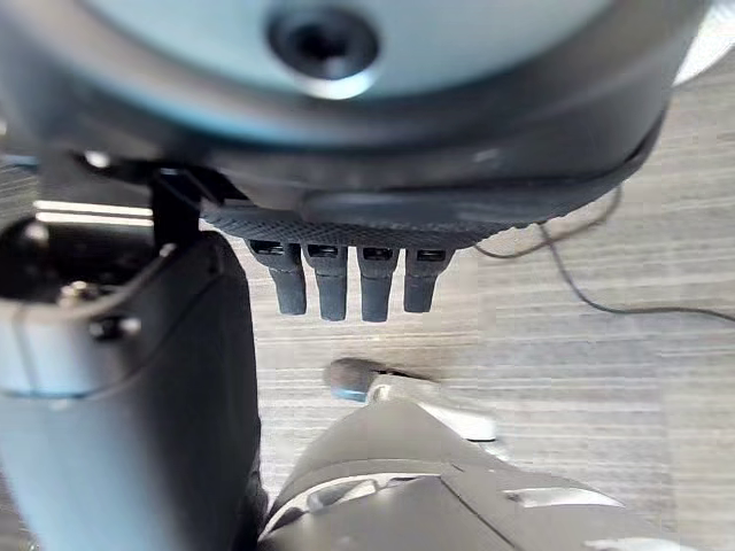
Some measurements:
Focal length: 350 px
Now determine: pixel x=341, y=427 or pixel x=74, y=363, which is farther from the camera? Answer: pixel x=341, y=427
depth from camera for pixel x=177, y=69
In millimeters, please. Digits only. Answer: 41
the camera and pixel x=658, y=274 less than 1000mm apart? Answer yes or no. Answer: Yes.
what is distance of pixel x=725, y=115 to the camera
In millimeters, please. Digits only. Answer: 514
Pixel x=74, y=363 and pixel x=177, y=69: distance? In millimeters, please. Digits only. Answer: 40
I need to know if pixel x=703, y=504 is closer than 300mm to the camera. Answer yes or no. Answer: No.
distance camera pixel x=365, y=378
In millimeters, please. Digits only. Answer: 598
